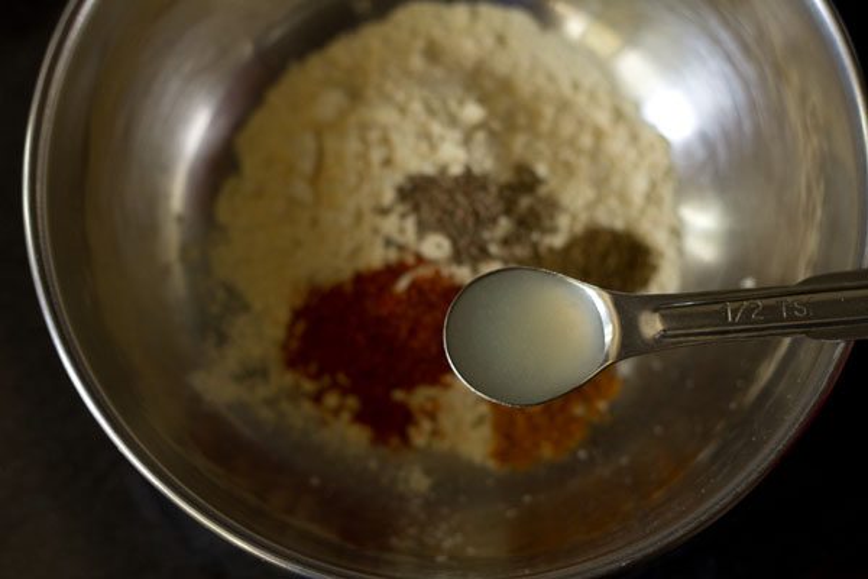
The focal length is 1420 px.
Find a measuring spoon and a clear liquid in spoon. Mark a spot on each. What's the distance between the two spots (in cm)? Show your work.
Measuring spoon: at (619, 326), depth: about 22.6 cm
Clear liquid in spoon: at (525, 335), depth: about 23.4 cm
Gap across the image: about 1.5 cm
Depth gap = 23.4 - 22.6 = 0.8 cm
Distance = sqrt(gap across the image^2 + depth gap^2) = sqrt(1.5^2 + 0.8^2) = 1.7 cm
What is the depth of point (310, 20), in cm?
27.5
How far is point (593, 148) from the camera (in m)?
0.267
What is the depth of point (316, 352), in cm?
25.8
